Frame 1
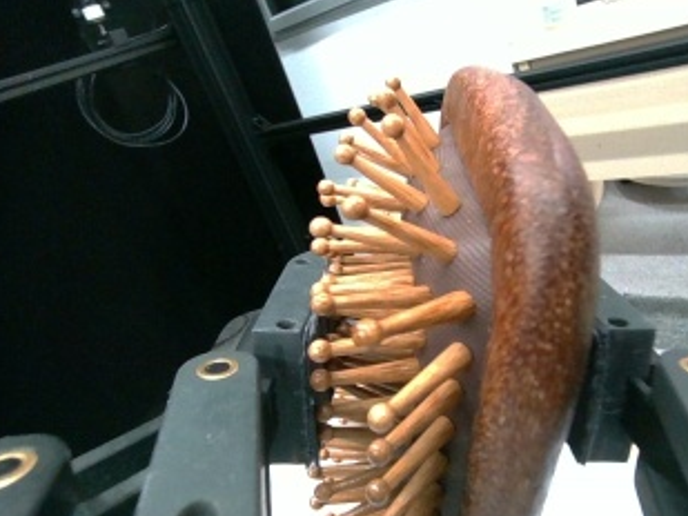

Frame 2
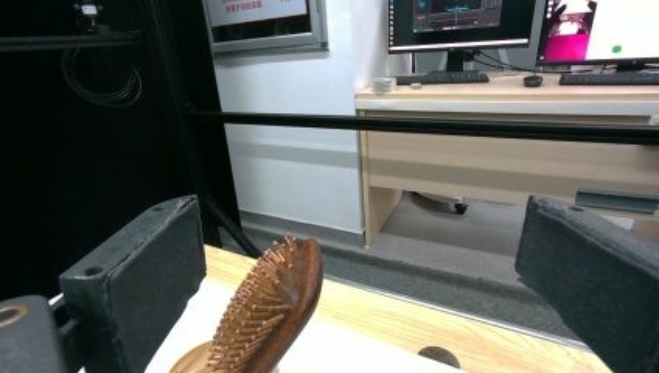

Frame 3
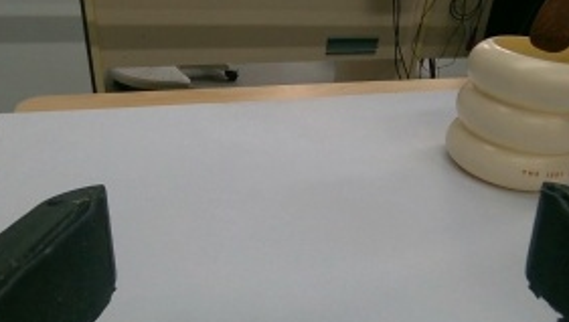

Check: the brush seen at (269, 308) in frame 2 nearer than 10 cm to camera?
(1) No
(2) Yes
1

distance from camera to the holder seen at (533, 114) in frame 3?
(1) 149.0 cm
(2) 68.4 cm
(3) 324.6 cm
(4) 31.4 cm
4

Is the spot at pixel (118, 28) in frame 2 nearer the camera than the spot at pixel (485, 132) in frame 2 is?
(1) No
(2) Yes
1

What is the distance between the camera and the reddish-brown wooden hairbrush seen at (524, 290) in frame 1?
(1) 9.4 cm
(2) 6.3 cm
2

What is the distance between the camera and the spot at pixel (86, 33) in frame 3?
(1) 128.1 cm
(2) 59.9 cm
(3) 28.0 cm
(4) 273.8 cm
1

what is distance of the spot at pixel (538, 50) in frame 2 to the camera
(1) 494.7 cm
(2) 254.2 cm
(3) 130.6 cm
3

